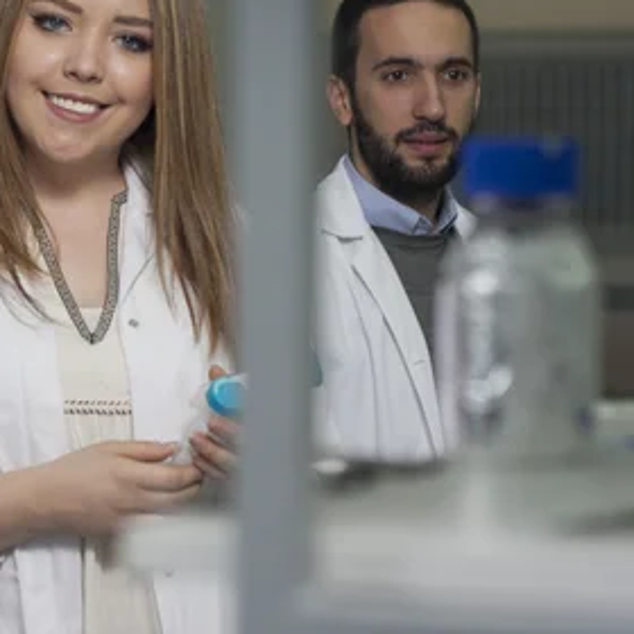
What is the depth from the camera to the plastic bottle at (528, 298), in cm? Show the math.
Edge pixels: (518, 137), (518, 457)
Actual span across the view ≈ 14.7 cm
Span in pixels = 457 - 137 = 320 px
Focal length ≈ 2920 px
Depth = focal length · actual span / span in pixels = 2920 · 14.7 / 320 = 134.1 cm
